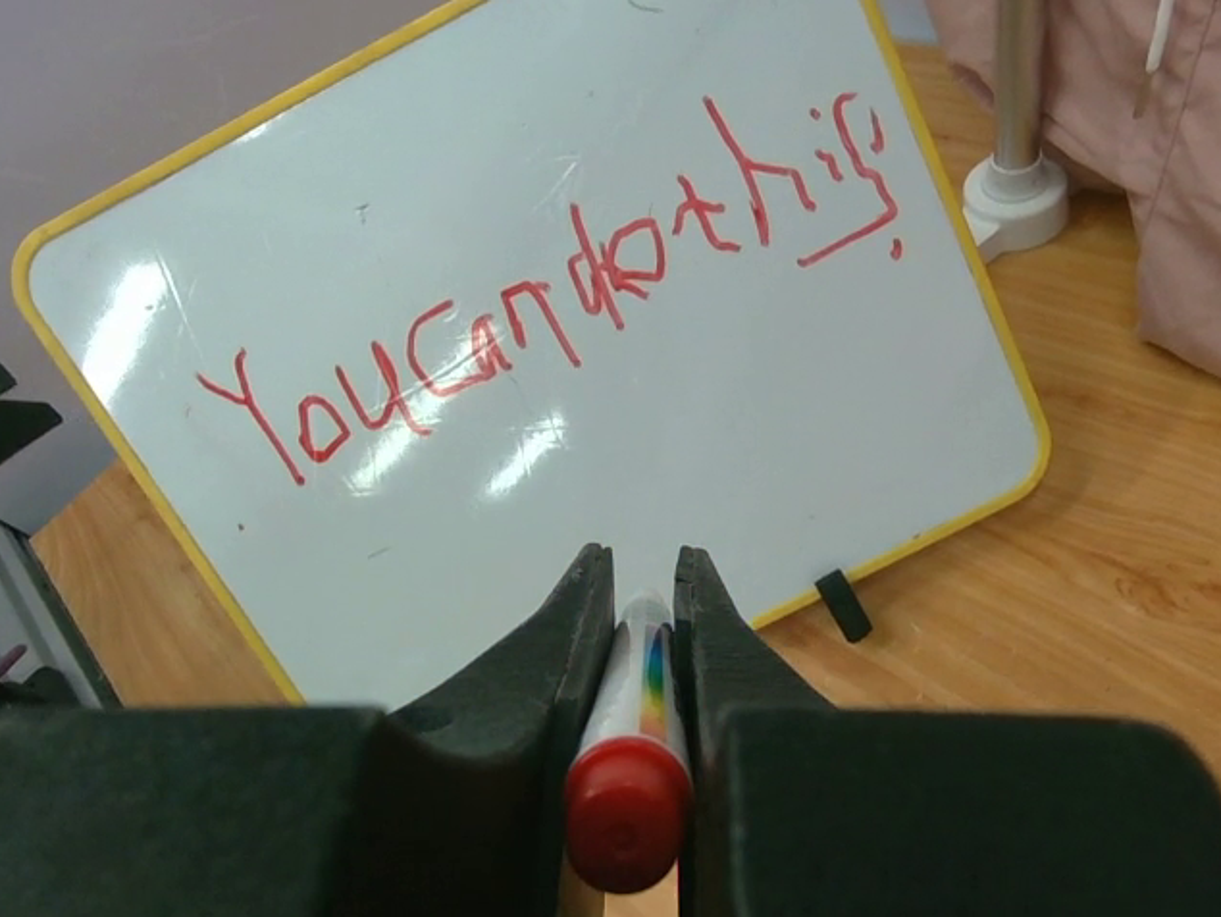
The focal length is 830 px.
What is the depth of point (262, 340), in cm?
32.8
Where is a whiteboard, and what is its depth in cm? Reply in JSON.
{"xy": [545, 299], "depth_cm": 33.1}
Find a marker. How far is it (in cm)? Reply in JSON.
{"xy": [632, 771], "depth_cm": 7.0}
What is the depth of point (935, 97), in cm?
58.1
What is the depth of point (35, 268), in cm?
31.7
